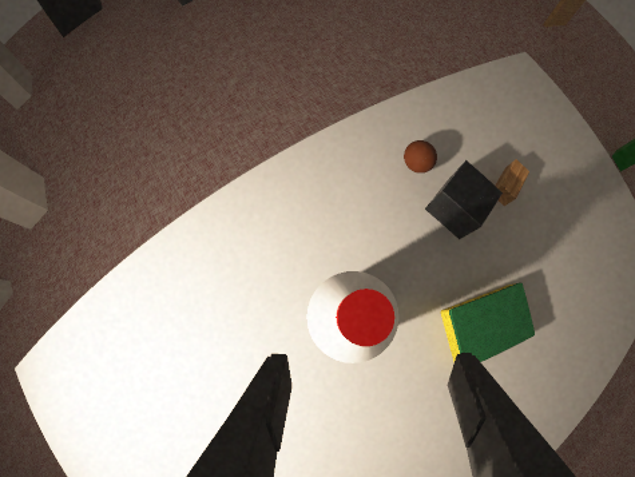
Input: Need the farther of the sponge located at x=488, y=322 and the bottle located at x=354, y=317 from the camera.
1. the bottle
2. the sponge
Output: 2
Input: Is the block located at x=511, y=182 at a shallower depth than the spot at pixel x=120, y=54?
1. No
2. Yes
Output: 2
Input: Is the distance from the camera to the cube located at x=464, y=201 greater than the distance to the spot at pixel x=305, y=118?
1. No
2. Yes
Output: 1
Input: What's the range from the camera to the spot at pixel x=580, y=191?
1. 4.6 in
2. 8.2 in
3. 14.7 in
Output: 3
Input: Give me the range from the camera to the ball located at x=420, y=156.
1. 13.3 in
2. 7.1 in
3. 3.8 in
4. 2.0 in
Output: 1
